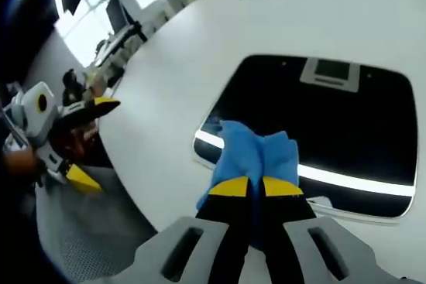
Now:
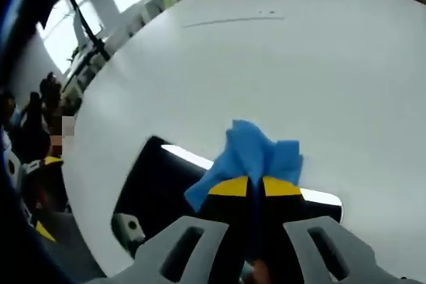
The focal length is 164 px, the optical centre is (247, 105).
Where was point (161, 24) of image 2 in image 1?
[207, 2]
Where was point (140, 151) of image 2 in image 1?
[237, 68]
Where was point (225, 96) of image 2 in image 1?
[308, 30]
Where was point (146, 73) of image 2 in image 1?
[214, 29]
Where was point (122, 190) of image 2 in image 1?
[216, 104]
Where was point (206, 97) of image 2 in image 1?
[292, 31]
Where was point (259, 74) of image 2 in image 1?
[328, 19]
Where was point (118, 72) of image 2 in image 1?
[172, 38]
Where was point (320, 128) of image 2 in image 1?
[377, 44]
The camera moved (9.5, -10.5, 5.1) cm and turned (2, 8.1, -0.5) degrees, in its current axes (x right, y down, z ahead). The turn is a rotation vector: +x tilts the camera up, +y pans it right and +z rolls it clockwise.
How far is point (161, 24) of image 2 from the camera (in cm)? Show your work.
In image 1: (207, 2)
Lens distortion: too large to triangulate
Estimated depth ≈ 54.5 cm
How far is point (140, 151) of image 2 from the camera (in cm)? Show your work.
In image 1: (237, 68)
Lens distortion: too large to triangulate
Estimated depth ≈ 17.5 cm
